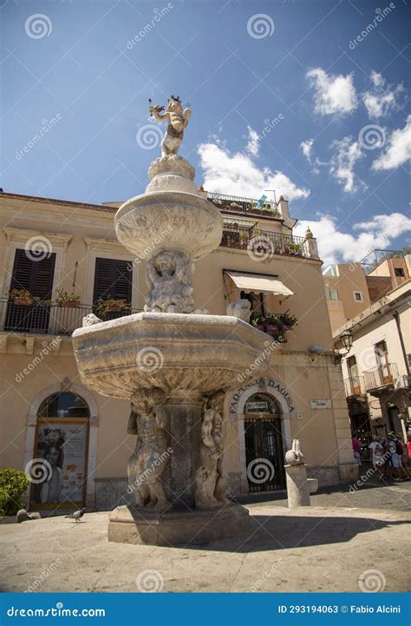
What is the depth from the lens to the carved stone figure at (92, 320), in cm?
448.0
